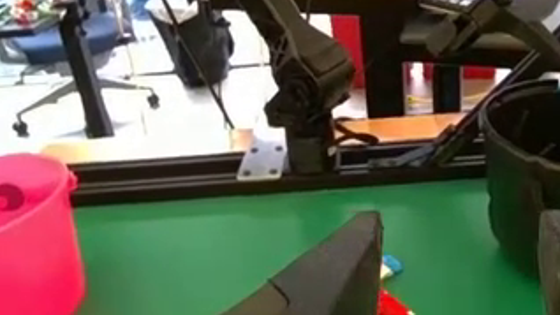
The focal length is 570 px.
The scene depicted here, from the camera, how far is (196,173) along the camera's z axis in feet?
2.335

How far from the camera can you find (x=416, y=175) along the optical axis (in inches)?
25.21

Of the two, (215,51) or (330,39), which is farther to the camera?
(215,51)

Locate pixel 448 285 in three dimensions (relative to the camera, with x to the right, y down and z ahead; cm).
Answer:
(14.8, 11.4, 48.9)

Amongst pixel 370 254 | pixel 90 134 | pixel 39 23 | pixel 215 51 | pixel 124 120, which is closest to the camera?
pixel 370 254

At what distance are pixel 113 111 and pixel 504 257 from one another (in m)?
2.779

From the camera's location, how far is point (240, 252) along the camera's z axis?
57.8cm

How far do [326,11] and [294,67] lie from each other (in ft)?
1.357

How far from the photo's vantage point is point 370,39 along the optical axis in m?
0.972

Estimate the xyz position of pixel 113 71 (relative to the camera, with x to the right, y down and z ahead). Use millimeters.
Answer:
(-931, -499, 3493)

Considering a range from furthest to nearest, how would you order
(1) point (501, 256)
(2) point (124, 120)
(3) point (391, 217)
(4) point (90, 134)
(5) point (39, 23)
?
1. (2) point (124, 120)
2. (4) point (90, 134)
3. (5) point (39, 23)
4. (3) point (391, 217)
5. (1) point (501, 256)

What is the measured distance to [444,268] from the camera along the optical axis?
0.507 meters

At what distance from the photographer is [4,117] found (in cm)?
323.7

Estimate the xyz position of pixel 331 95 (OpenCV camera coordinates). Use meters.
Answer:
(0.057, -0.066, 0.609)

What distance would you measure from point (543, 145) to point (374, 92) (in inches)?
19.77

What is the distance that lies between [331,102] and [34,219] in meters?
0.296

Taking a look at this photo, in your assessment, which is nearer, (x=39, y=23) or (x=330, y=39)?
(x=330, y=39)

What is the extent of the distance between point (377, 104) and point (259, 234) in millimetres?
502

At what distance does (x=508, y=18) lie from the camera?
413 millimetres

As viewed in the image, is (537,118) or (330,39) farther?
(330,39)

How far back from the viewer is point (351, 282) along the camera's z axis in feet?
0.265

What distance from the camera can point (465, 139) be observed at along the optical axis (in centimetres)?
62.8

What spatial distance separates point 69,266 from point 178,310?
100mm
